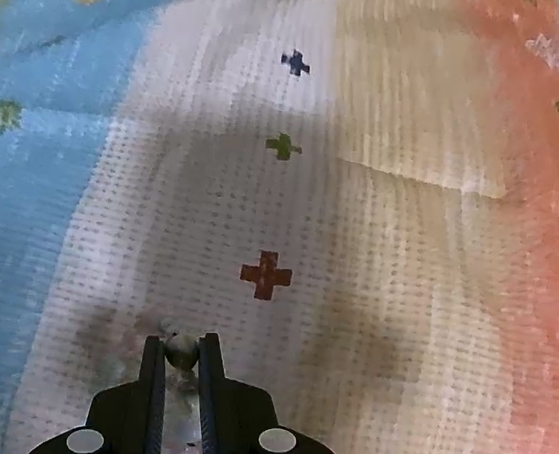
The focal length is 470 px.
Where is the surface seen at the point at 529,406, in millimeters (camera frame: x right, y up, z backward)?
(114, -75, -174)

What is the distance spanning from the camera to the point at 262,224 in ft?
0.629

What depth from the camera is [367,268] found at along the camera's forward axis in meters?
0.189

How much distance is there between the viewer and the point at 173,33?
237mm

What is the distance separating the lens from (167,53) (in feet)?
0.754

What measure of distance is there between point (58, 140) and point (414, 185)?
16.8cm

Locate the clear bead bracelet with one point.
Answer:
(181,348)

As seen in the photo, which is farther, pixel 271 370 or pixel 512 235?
pixel 512 235

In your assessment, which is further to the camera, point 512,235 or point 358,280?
point 512,235

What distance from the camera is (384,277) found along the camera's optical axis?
0.617 feet

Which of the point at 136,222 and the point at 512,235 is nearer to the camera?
the point at 136,222

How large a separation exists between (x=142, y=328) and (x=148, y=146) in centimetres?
8.4

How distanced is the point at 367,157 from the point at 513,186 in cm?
8.2

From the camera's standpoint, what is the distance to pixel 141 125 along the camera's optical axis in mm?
209

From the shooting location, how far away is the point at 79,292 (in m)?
0.171

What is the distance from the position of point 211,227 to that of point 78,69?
11.9 cm

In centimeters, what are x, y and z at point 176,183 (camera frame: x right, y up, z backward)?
(-4.4, 1.9, -19.7)

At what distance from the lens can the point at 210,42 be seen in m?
0.235
